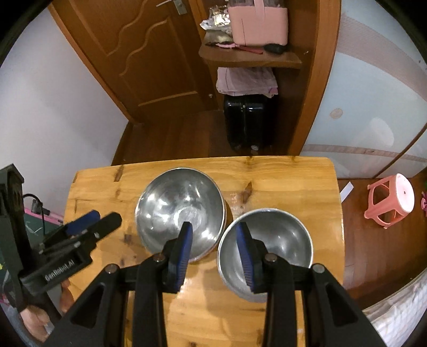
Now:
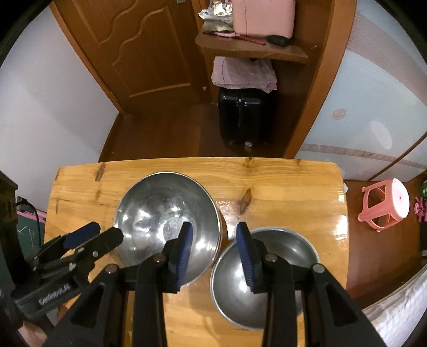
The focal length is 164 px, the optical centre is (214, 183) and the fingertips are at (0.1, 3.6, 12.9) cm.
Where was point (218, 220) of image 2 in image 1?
[223, 209]
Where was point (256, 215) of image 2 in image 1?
[256, 204]
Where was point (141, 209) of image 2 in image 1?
[160, 199]
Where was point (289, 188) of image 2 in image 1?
[286, 181]
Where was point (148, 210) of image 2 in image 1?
[165, 200]
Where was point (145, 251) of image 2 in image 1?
[163, 235]
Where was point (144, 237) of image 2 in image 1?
[162, 222]
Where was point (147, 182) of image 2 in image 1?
[164, 177]
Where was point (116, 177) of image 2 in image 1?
[134, 177]
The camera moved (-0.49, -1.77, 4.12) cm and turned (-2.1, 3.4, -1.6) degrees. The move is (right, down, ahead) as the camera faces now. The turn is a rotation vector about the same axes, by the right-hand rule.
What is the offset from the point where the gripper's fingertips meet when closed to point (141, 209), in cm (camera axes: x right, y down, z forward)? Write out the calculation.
In image 1: (160, 199)
Lens distortion: too large to triangulate
Estimated depth ≈ 17.3 cm
Right of the camera ≈ -8.3 cm
Down from the camera ≈ 3.0 cm
Offset = (right, down, depth) - fingertips = (-8.3, 3.0, 17.3) - (0.1, 3.6, 12.9) = (-8.4, -0.6, 4.4) cm
If I closed now, would that point be between the fingertips? no
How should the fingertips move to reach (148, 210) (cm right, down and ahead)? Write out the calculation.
In image 1: (165, 200)
Lens distortion: too large to triangulate
Estimated depth ≈ 17.4 cm
Right of the camera ≈ -7.5 cm
Down from the camera ≈ 3.1 cm
Offset = (right, down, depth) - fingertips = (-7.5, 3.1, 17.4) - (0.1, 3.6, 12.9) = (-7.6, -0.5, 4.5) cm
If I closed now, would that point be between the fingertips? no
